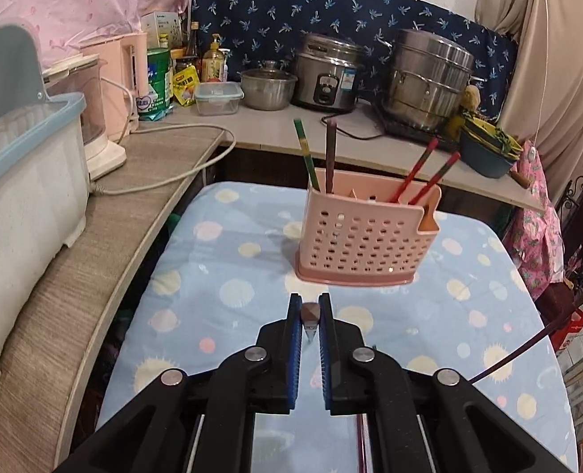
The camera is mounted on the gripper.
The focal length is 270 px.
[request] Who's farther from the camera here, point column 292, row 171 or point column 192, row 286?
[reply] Point column 292, row 171.
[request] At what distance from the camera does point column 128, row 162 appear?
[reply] Approx. 448mm.
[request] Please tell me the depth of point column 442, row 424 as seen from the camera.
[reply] Approx. 47mm.
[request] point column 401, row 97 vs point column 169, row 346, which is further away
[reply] Point column 401, row 97.
